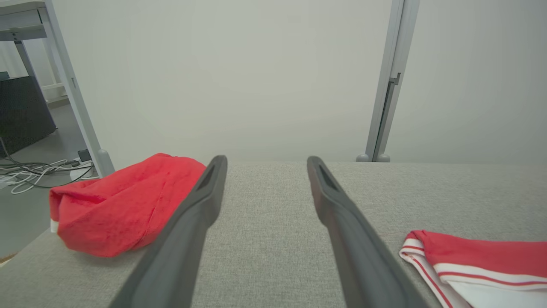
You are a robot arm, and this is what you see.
closer one (the surface at (98, 30), the surface at (139, 182)): The surface at (139, 182).
depth reading for the surface at (455, 127): 25.6 inches.
estimated depth of the surface at (465, 84): 23.3 inches.
distance the surface at (139, 182) to the surface at (465, 84): 32.8 inches.
the surface at (440, 42) z-depth: 21.7 inches.
lens-to-surface at (261, 239) distance: 9.5 inches.
